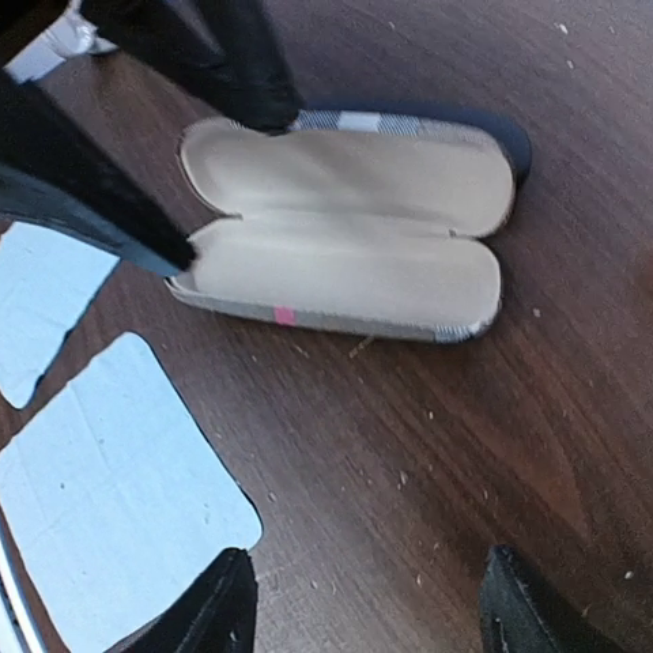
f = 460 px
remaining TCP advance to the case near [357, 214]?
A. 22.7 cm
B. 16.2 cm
B
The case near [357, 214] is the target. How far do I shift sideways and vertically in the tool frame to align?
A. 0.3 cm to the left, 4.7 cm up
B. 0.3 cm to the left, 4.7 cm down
A
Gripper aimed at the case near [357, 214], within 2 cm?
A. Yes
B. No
B
